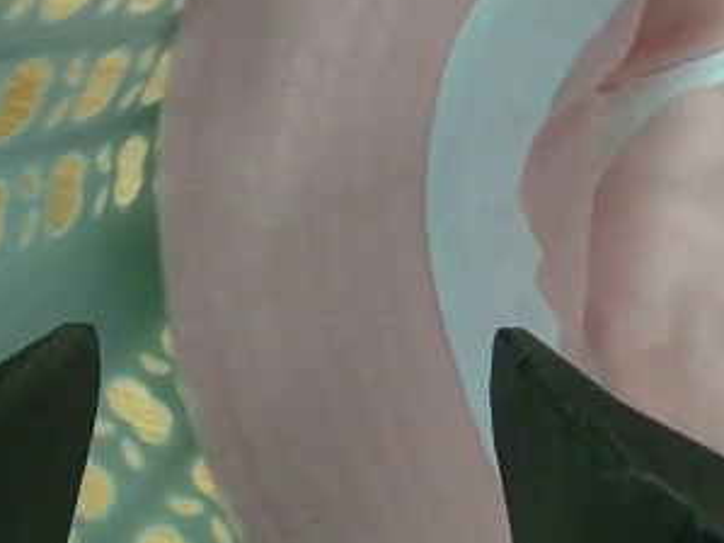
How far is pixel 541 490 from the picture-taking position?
11.5 centimetres

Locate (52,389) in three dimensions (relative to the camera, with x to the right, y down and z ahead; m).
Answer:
(-0.041, 0.016, 0.124)

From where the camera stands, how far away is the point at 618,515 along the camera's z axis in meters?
0.085

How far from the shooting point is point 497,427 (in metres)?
0.145

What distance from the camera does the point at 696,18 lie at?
21.8 centimetres

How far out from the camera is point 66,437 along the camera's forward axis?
13.1 cm

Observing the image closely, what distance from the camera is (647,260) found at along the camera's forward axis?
0.231 metres

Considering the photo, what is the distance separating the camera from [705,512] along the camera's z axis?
0.259 feet

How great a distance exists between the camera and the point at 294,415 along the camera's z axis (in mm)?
193

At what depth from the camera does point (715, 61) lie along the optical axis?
0.226 m
